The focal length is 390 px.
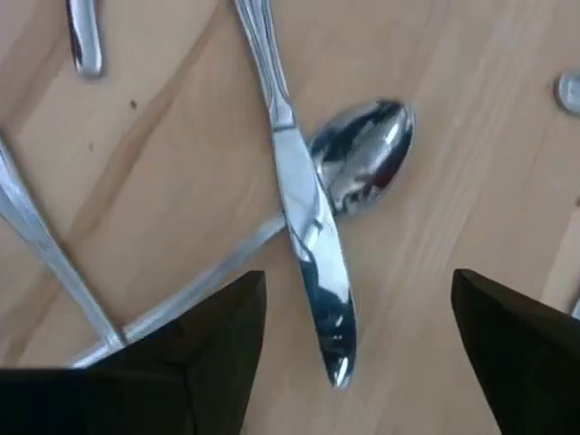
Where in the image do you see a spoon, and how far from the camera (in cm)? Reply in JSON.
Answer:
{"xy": [353, 138], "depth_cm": 15.3}

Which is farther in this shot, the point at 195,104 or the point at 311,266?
the point at 195,104

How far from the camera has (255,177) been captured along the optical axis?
16.6 cm

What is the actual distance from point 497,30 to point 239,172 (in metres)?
0.142

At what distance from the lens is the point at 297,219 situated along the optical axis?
0.151 meters

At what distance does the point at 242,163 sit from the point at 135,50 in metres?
0.066

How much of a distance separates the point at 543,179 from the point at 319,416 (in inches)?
5.75

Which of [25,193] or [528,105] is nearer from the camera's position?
[25,193]

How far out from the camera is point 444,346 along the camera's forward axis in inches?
6.36

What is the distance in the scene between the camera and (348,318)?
14.5 cm

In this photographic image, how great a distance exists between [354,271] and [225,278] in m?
0.053

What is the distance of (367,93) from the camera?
174mm

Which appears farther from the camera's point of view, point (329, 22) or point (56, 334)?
point (329, 22)

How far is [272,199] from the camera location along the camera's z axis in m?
0.165

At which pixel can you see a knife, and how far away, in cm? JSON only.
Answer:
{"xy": [308, 247], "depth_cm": 14.8}

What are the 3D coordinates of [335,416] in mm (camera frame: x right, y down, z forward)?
(19, 80, 156)

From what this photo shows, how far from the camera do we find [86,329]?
6.06 inches

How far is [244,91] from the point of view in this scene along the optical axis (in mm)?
171

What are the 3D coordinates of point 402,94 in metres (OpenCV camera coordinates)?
(0.052, -0.056, 0.175)
